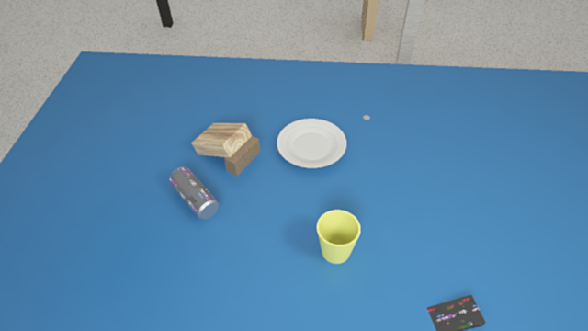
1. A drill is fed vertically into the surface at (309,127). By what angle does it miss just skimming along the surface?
68 deg
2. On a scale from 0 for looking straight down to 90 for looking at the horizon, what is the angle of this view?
42 deg
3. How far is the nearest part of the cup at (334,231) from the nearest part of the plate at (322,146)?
0.186 m
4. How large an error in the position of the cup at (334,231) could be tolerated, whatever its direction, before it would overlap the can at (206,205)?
0.238 m
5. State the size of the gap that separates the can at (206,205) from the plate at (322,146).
0.203 m
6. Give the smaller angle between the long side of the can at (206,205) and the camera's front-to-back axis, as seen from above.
39 deg
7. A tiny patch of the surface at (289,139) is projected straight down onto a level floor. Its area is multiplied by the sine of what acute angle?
69 deg
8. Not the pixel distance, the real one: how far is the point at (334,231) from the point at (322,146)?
0.273 m
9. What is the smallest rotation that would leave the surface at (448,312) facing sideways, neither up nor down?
78 deg
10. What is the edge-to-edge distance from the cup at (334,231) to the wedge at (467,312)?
0.174 m
